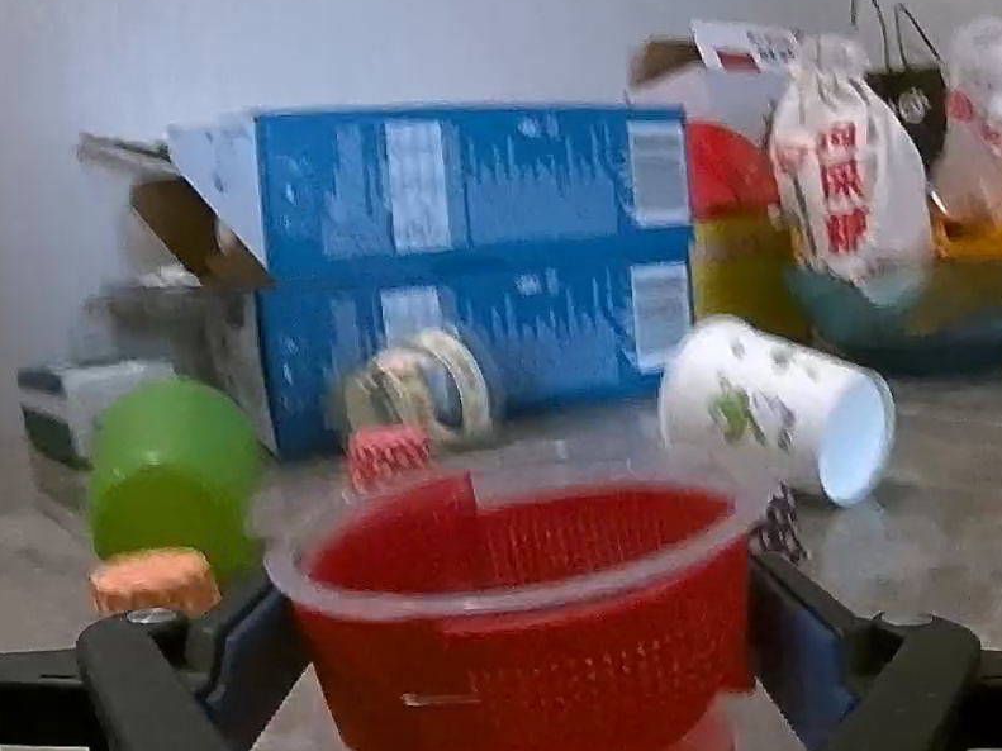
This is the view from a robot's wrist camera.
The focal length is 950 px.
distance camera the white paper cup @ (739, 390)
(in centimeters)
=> 36.4 cm
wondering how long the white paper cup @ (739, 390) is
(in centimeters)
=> 9.7 cm
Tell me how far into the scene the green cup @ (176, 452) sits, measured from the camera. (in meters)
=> 0.310 m
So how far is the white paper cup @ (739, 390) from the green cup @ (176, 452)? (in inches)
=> 8.3 in
